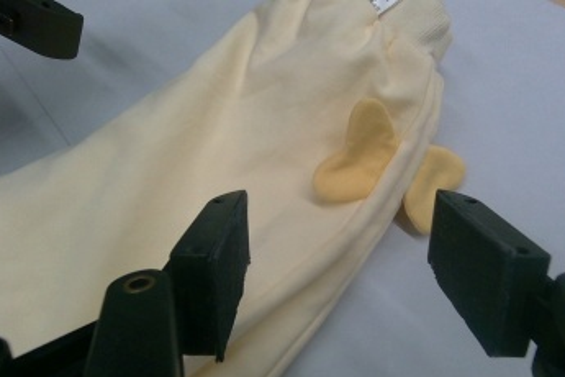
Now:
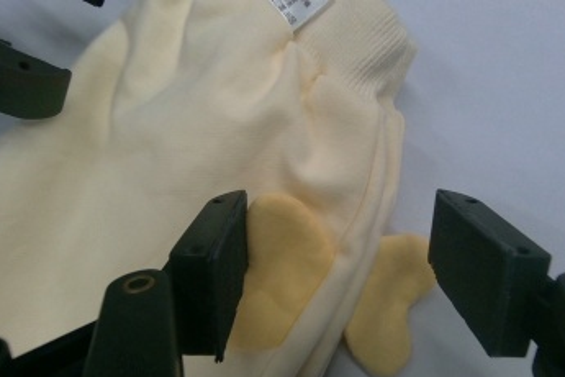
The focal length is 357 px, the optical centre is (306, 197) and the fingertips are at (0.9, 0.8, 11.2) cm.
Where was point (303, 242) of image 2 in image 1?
[386, 130]
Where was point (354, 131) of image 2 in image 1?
[417, 72]
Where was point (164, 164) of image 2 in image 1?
[294, 92]
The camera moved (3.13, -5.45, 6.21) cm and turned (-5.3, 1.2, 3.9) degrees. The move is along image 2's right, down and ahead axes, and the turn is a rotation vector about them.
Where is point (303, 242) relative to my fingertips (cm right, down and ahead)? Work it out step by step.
In image 1: (386, 130)
Lens distortion: small
Without the rotation = (386, 130) rotated by (5.3, -1.2, -3.9) degrees = (374, 90)
Shift in y = 90 − 242 = -152 px
Pixels from centre = 90 − 197 = -107 px
Depth = (focal length × move down − pixels from centre × move ahead) ÷ shift = (357 × (-5.45) − (-107) × 6.21) ÷ (-152) = (-1945.65 − (-664.47)) ÷ (-152) = -1281.18 ÷ (-152) = 8.4 cm
Right of the camera = (x − centre x) × depth ÷ focal length = (303 − 306) × 8.4 ÷ 357 = -0.1 cm
Down from the camera = (y − centre y) × depth ÷ focal length = (242 − 197) × 8.4 ÷ 357 = 1.1 cm
Offset = (right, down, depth) − fingertips = (-0.1, 1.1, 8.4) − (0.9, 0.8, 11.2) = (-1.0, 0.3, -2.8) cm
Between the fingers? maybe
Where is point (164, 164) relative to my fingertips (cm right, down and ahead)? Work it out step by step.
In image 1: (294, 92)
Lens distortion: small
Without the rotation = (294, 92) rotated by (5.3, -1.2, -3.9) degrees = (277, 56)
Shift in x = 277 − 164 = 113 px
Pixels from centre = 277 − 306 = -29 px
Depth = (focal length × move right − pixels from centre × move ahead) ÷ shift = (357 × 3.13 − (-29) × 6.21) ÷ 113 = (1117.41 − (-180.09)) ÷ 113 = 1297.5 ÷ 113 = 11.5 cm
Right of the camera = (x − centre x) × depth ÷ focal length = (164 − 306) × 11.5 ÷ 357 = -4.6 cm
Down from the camera = (y − centre y) × depth ÷ focal length = (164 − 197) × 11.5 ÷ 357 = -1.1 cm
Offset = (right, down, depth) − fingertips = (-4.6, -1.1, 11.5) − (0.9, 0.8, 11.2) = (-5.5, -1.9, 0.3) cm
Between the fingers? no
